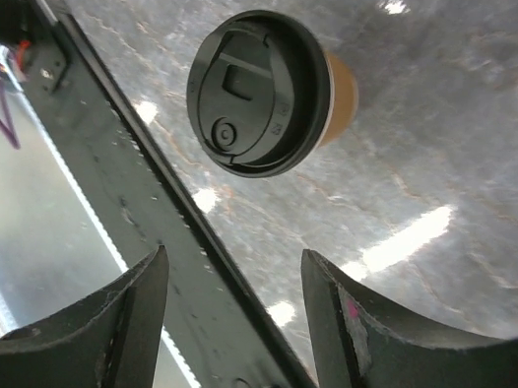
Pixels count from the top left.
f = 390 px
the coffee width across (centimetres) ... 8
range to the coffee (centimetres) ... 19
